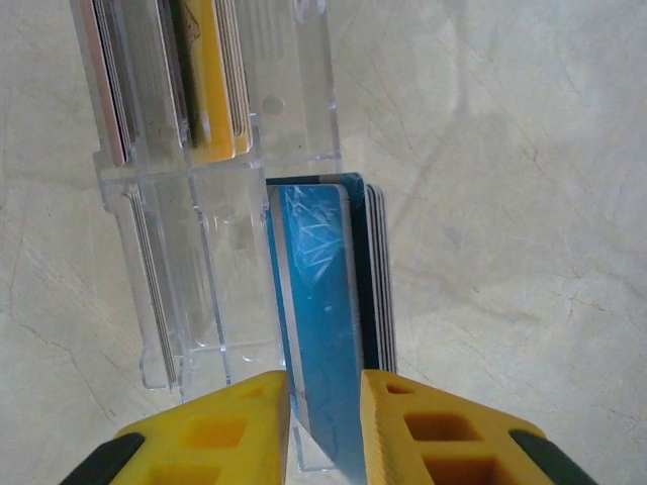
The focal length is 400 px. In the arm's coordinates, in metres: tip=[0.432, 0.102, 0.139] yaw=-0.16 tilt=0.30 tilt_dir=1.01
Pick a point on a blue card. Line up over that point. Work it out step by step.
Blue card: at (324, 303)
Where the gripper would land: (316, 357)
Offset right in the image ≈ 0.001 m
Offset up in the image ≈ 0.016 m
Image right, in the arm's axes = (cos(yaw), sin(yaw)) = (cos(-0.16), sin(-0.16)) = (0.987, -0.159)
Image up, in the arm's axes = (-sin(yaw), cos(yaw)) = (0.159, 0.987)
Move = offset right × image right + offset up × image up = 0.001 × (0.987, -0.159) + 0.016 × (0.159, 0.987) = (0.004, 0.016) m
Target = tip + move = (0.432, 0.102) + (0.004, 0.016) = (0.436, 0.118) m
Distance to move = √(0.004² + 0.016²) = 0.016 m
Already lined up (within 0.02 m)? 0.016 < 0.02, so yes
